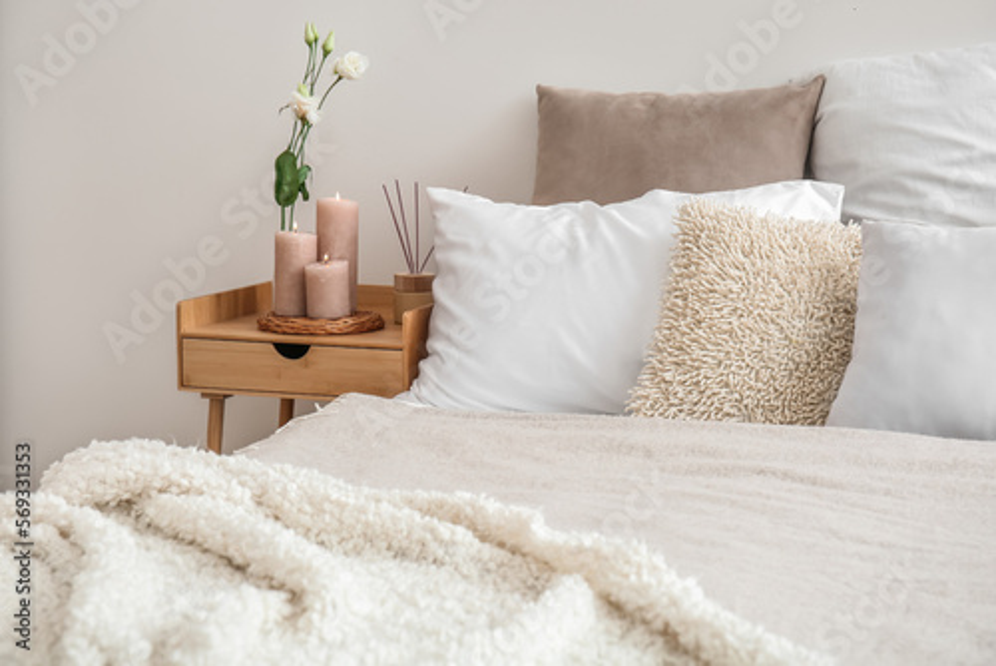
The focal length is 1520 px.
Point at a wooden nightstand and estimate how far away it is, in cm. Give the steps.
Location: (289, 357)
Opposite edges: (178, 355), (425, 351)
Size in the image = √((425 - 178)² + (355 - 351)²) = 247 px
Physical size ≈ 44.4 cm
Distance from the camera = focal length · physical size / size in the image = 1520 · 44.4 / 247 = 273.2 cm
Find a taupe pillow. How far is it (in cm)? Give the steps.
Location: (670, 140)
Opposite edges: (538, 152), (811, 128)
Size in the image = √((811 - 538)² + (152 - 128)²) = 274 px
Physical size ≈ 50.0 cm
Distance from the camera = focal length · physical size / size in the image = 1520 · 50.0 / 274 = 277.4 cm
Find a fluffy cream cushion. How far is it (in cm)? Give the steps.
Location: (751, 320)
Opposite edges: (684, 417), (819, 222)
Size in the image = √((819 - 684)² + (417 - 222)²) = 237 px
Physical size ≈ 36.2 cm
Distance from the camera = focal length · physical size / size in the image = 1520 · 36.2 / 237 = 232.2 cm
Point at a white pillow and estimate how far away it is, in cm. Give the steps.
Location: (560, 294)
Opposite edges: (413, 385), (839, 186)
Size in the image = √((839 - 413)² + (385 - 186)²) = 470 px
Physical size ≈ 76.4 cm
Distance from the camera = focal length · physical size / size in the image = 1520 · 76.4 / 470 = 247.1 cm
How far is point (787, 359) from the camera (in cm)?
228.6
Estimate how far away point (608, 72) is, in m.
2.978
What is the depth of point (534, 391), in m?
2.434
